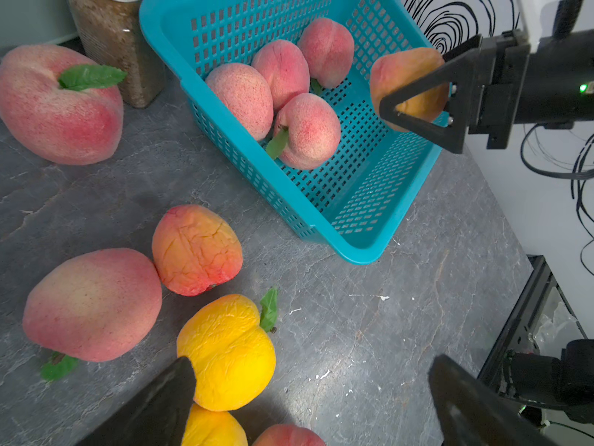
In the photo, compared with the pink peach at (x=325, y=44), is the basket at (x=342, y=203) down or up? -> down
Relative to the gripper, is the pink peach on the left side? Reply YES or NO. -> NO
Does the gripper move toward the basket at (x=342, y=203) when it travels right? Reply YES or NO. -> YES
